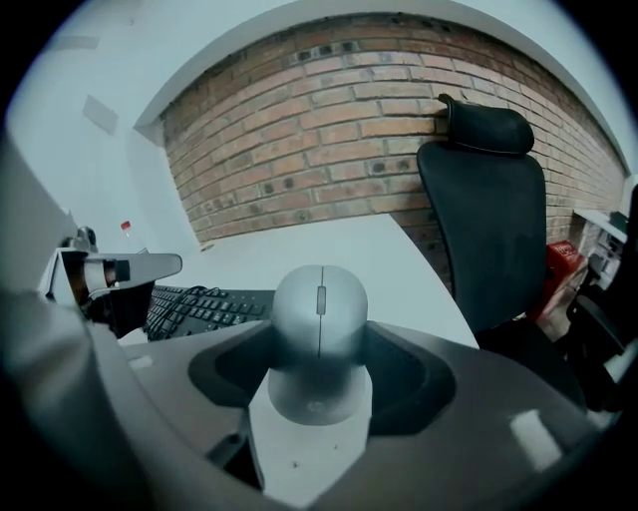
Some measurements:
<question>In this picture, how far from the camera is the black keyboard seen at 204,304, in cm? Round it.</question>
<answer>It's roughly 19 centimeters from the lens.</answer>
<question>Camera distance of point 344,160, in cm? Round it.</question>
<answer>Looks like 41 centimeters.</answer>
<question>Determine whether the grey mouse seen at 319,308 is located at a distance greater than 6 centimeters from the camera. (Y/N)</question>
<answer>Y</answer>
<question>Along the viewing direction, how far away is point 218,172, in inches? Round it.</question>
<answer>I'd estimate 19 inches.</answer>
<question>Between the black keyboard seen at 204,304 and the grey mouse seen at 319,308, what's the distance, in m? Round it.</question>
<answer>I'd say 0.21 meters.</answer>
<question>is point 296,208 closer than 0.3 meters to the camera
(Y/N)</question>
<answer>N</answer>
